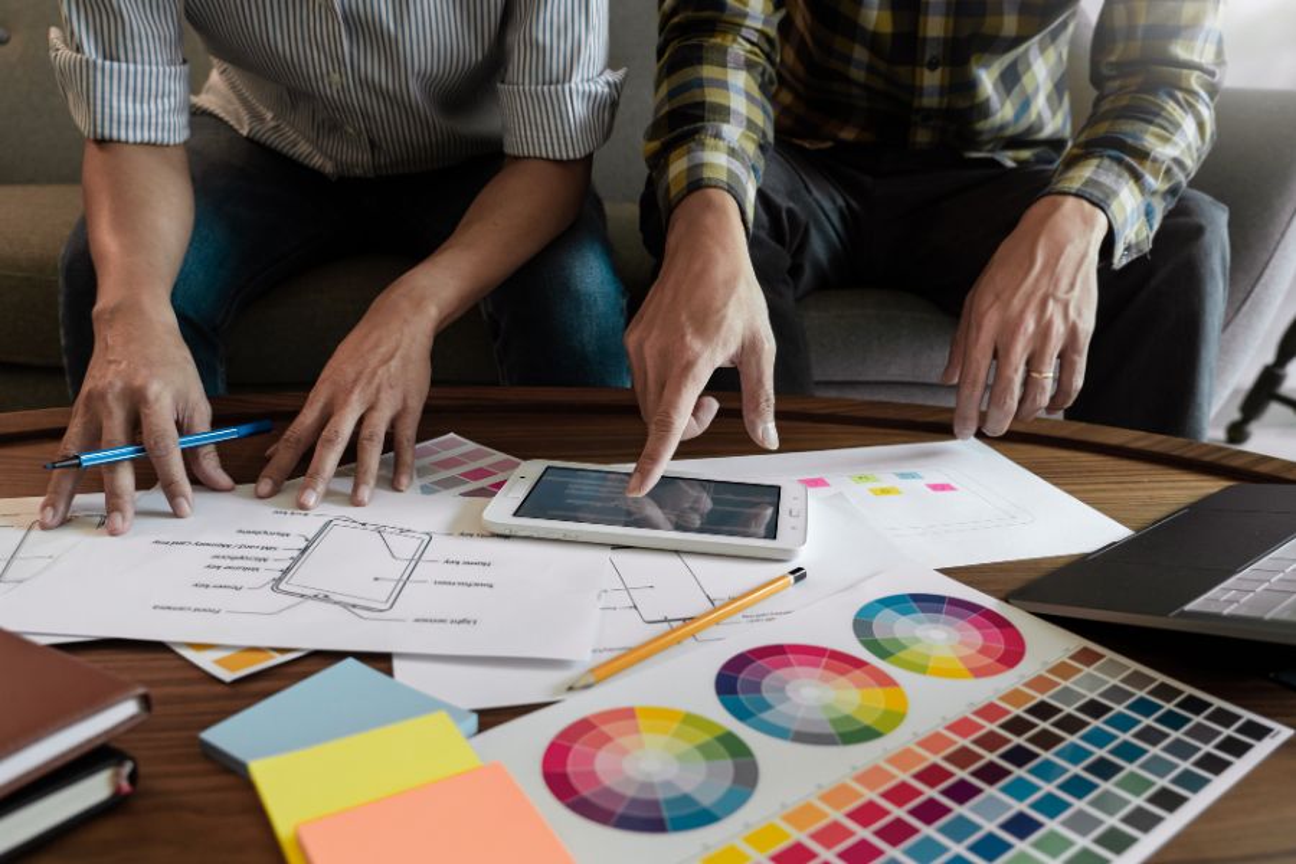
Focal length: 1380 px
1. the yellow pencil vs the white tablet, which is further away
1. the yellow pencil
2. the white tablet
2
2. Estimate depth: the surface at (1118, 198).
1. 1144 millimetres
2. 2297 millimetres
1
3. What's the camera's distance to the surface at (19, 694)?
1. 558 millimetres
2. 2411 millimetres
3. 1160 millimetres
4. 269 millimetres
1
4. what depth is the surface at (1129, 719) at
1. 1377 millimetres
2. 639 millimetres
2
